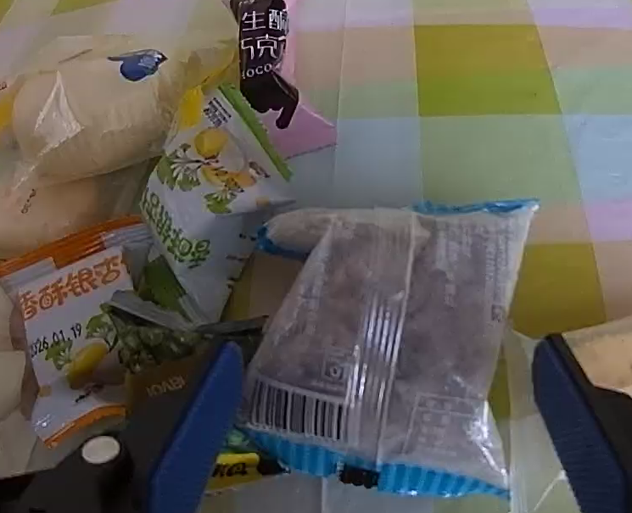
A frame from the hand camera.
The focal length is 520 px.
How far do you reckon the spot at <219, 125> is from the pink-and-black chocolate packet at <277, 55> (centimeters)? about 4.0cm
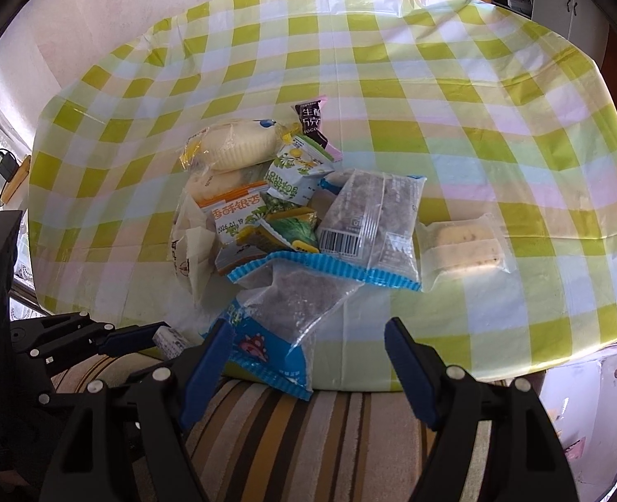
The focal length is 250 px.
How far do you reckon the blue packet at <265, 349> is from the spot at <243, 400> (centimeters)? about 4.4cm
